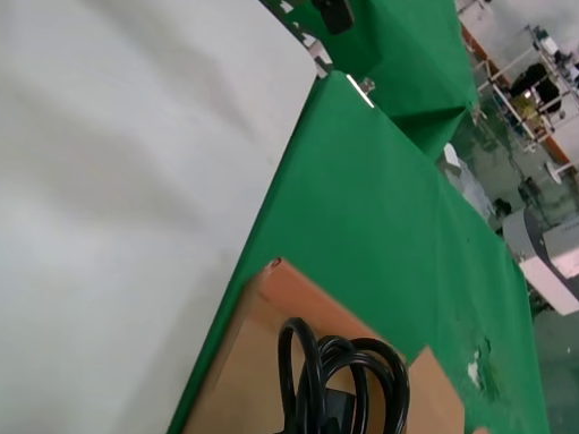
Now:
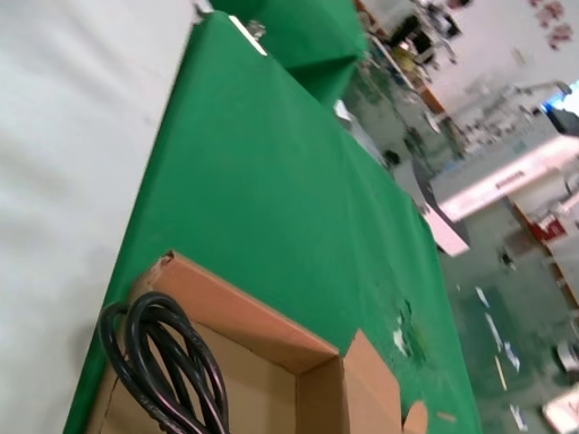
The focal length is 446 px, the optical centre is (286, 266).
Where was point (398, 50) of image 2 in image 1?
[520, 98]
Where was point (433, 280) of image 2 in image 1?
[520, 325]
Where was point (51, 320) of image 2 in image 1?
[192, 294]
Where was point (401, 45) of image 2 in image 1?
[524, 94]
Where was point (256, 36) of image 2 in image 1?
[367, 91]
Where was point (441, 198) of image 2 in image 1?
[554, 252]
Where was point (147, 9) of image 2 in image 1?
[279, 73]
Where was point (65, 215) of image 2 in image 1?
[207, 224]
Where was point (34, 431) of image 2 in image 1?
[175, 364]
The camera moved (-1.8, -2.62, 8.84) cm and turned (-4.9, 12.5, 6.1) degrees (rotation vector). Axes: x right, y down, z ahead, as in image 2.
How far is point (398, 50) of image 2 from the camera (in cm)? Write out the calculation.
In image 1: (520, 98)
Lens distortion: small
Corrected for the turn = (520, 98) rotated by (4.9, -12.5, -6.1) degrees = (394, 50)
Shift in x = 394 - 398 = -4 px, too small to triangulate
Depth by eye ≈ 562.6 cm
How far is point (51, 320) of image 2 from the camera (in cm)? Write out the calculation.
In image 1: (192, 294)
Lens distortion: small
Corrected for the turn = (192, 294) rotated by (4.9, -12.5, -6.1) degrees = (86, 272)
Shift in y = 272 - 320 = -48 px
Pixels from centre = 272 - 266 = 6 px
Depth = (focal length * move down - pixels from centre * move ahead) / shift = (446 * (-2.62) - 6 * 8.84) / (-48) = (-1168.52 - 53.04) / (-48) = -1221.56 / (-48) = 25.4 cm
